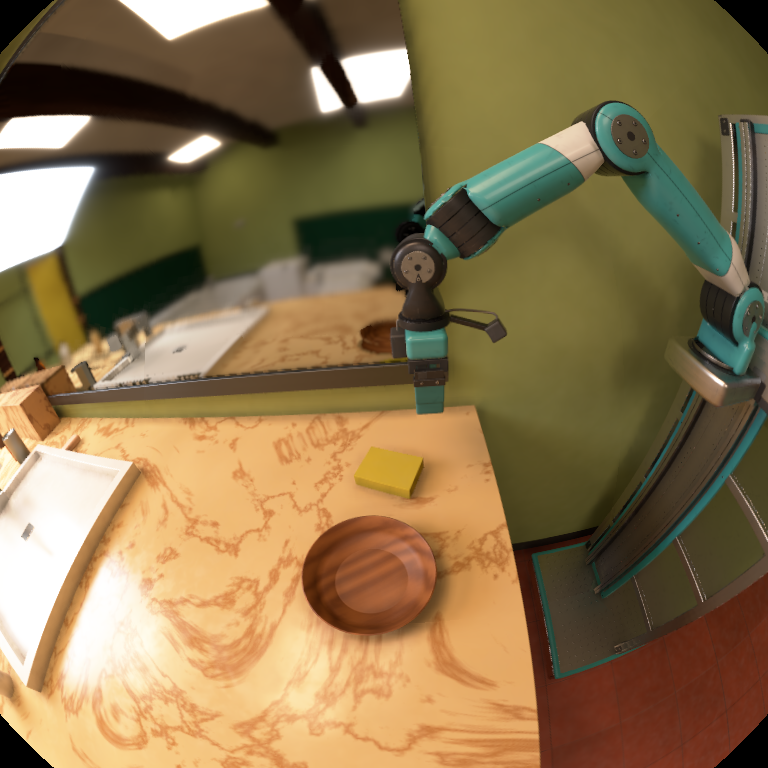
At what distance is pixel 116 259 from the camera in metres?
0.498

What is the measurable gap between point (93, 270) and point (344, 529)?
2.906 feet

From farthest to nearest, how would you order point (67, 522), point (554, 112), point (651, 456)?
point (651, 456)
point (67, 522)
point (554, 112)

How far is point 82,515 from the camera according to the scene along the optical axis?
1.497ft

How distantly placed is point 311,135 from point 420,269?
0.340 metres

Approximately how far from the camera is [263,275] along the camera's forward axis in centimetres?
53.8

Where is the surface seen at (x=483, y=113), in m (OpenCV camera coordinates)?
(0.173, -0.470, 0.363)

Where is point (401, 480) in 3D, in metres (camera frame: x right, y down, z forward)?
(0.031, 0.169, 0.517)

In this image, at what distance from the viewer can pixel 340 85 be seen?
33.4cm

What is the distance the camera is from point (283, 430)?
2.314 ft

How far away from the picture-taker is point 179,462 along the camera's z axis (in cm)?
62.9

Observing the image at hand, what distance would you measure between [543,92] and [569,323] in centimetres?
48.9

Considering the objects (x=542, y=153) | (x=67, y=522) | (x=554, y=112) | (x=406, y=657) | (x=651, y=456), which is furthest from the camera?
(x=651, y=456)

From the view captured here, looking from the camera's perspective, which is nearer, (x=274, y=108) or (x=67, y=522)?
(x=274, y=108)

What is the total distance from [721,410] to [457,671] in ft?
2.454

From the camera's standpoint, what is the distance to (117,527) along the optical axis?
0.451 metres

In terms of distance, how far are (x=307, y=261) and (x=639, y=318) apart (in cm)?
76.7

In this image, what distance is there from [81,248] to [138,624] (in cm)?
88.6

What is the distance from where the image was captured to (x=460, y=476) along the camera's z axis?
1.775 ft

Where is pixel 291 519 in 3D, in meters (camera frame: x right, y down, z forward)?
(-0.166, 0.243, 0.494)

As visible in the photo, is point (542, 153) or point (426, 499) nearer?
point (542, 153)

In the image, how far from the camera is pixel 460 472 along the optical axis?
0.549 m

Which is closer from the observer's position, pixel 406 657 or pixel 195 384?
pixel 406 657
